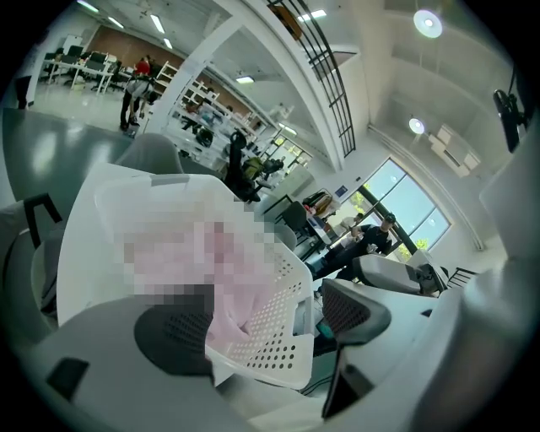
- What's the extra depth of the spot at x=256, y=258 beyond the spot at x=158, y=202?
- Just about 0.5 ft.
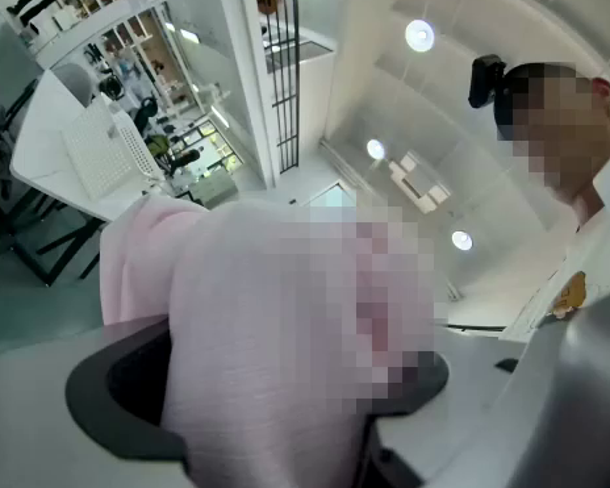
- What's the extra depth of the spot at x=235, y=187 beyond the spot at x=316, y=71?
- Just about 7.0 ft.
